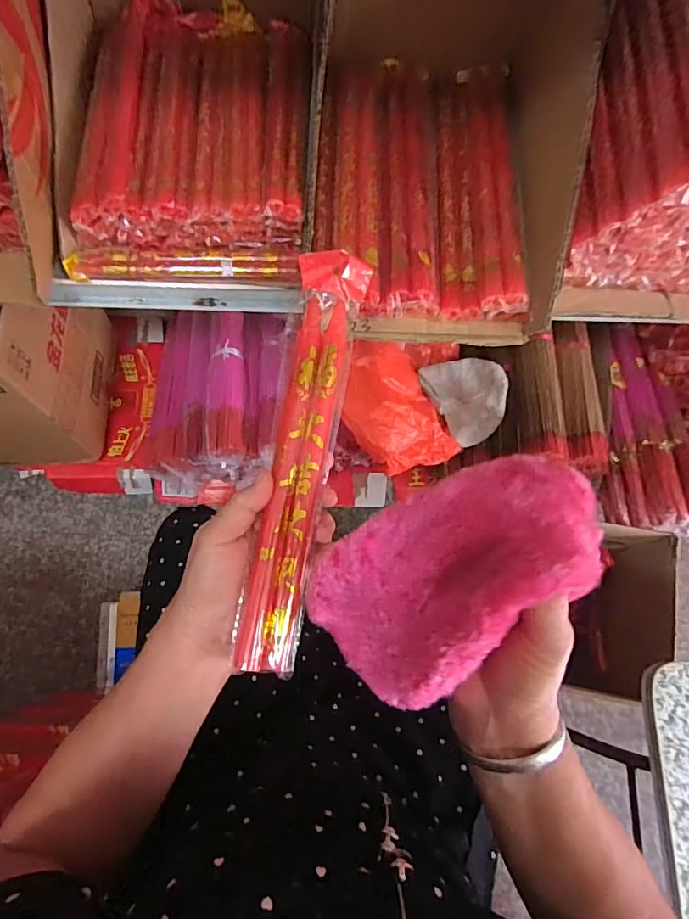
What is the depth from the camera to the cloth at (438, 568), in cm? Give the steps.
Opposite edges: (343, 658), (586, 477)
Actual span across the view ≈ 15.9 cm
Span in the image = √((586 − 343)² + (658 − 477)²) = 303 px
Focal length ≈ 480 px
Depth = focal length × actual span ÷ span in the image = 480 × 15.9 ÷ 303 = 25.2 cm
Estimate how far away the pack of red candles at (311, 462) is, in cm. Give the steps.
Opposite edges: (337, 250), (265, 674)
Actual span across the view ≈ 28.7 cm
Span in the image = √((337 − 265)² + (674 − 250)²) = 430 px
Depth = focal length × actual span ÷ span in the image = 480 × 28.7 ÷ 430 = 32.0 cm
